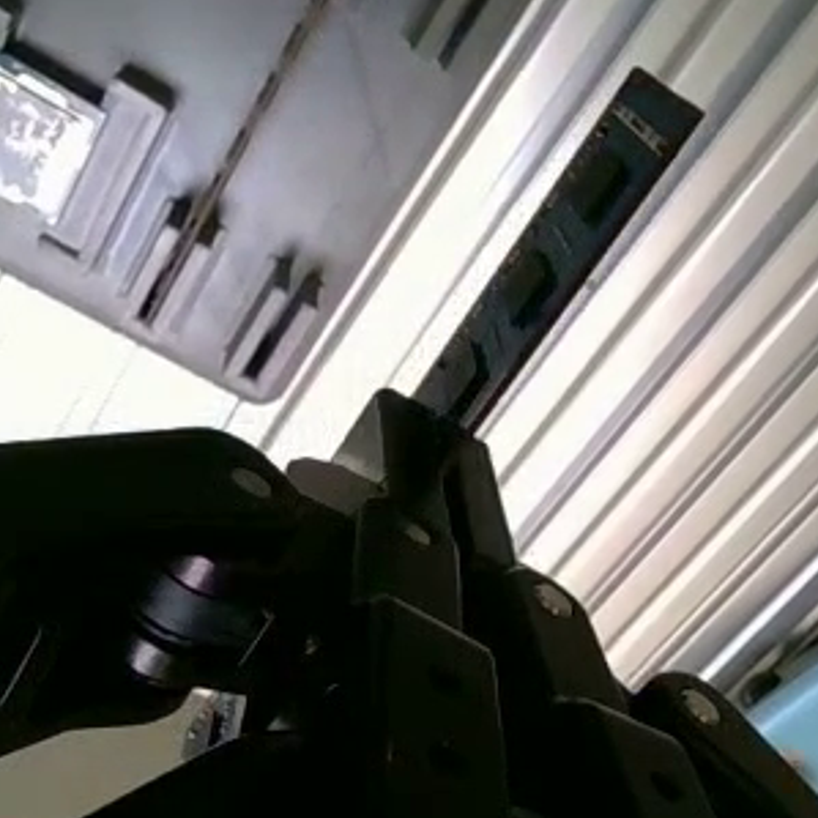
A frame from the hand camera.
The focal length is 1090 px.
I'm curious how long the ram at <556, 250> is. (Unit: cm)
5.1 centimeters end to end.
